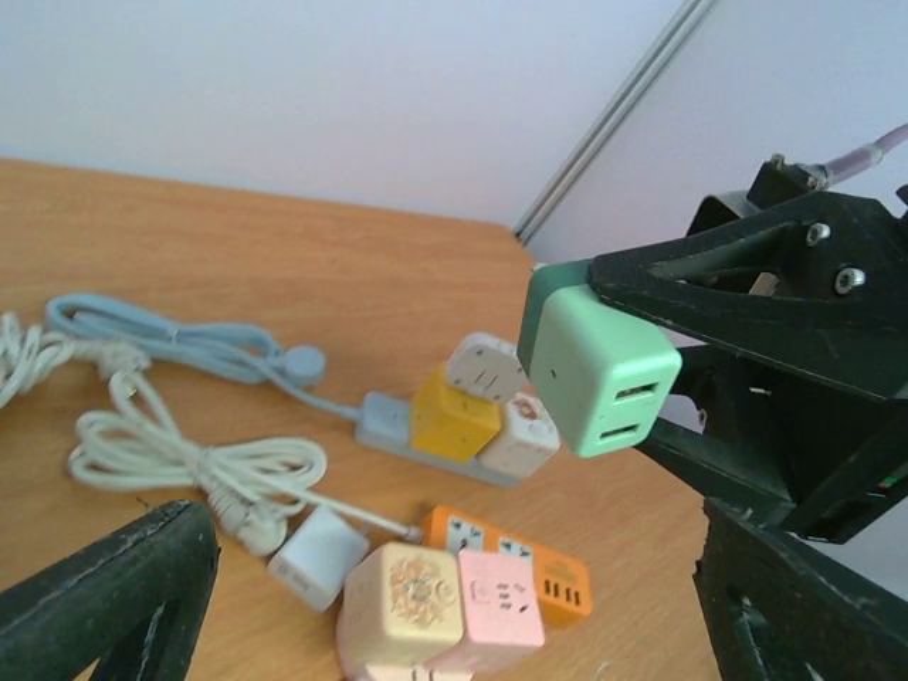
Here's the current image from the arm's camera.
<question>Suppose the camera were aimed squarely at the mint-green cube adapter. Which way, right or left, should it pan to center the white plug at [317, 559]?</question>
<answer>Left.</answer>
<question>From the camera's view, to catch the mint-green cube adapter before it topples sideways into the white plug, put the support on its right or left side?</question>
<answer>Left.</answer>
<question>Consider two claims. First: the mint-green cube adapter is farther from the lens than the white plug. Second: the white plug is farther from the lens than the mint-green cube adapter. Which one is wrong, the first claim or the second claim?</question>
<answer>The first claim.</answer>
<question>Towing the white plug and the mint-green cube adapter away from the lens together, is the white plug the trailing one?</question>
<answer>No.</answer>
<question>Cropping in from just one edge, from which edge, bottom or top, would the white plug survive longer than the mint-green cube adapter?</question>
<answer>Top.</answer>
